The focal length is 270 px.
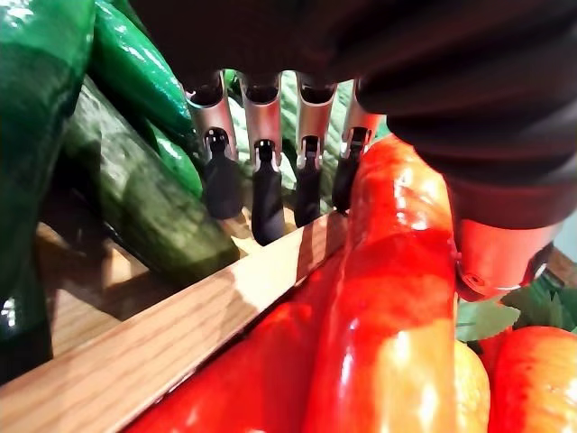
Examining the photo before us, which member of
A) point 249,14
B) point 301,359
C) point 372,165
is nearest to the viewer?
point 249,14

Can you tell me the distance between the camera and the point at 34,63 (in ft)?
0.276

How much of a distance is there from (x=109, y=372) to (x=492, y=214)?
93 mm

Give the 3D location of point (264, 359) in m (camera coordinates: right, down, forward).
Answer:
(-0.009, 0.037, 0.074)

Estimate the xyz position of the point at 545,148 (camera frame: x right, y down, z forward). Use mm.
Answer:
(41, -13, 45)

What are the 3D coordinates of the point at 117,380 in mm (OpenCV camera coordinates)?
(-41, 35, 62)

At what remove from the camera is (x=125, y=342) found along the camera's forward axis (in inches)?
2.62

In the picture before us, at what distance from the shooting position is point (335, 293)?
8.1 cm

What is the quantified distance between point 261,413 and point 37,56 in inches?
4.97

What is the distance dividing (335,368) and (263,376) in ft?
0.064

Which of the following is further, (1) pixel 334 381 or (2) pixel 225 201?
(2) pixel 225 201

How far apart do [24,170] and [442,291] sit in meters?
0.123

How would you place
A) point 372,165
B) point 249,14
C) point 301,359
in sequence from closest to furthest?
point 249,14
point 301,359
point 372,165

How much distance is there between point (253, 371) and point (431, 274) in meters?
0.056

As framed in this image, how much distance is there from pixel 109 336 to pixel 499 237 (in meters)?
0.097

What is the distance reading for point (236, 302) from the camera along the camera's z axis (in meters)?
0.085

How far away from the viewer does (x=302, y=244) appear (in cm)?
11.3

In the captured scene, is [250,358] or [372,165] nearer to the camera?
[250,358]

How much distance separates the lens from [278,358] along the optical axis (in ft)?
0.247

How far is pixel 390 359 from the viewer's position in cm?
6.4

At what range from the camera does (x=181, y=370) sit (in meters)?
0.069

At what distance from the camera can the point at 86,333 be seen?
9.8 cm

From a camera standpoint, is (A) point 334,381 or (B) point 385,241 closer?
(A) point 334,381
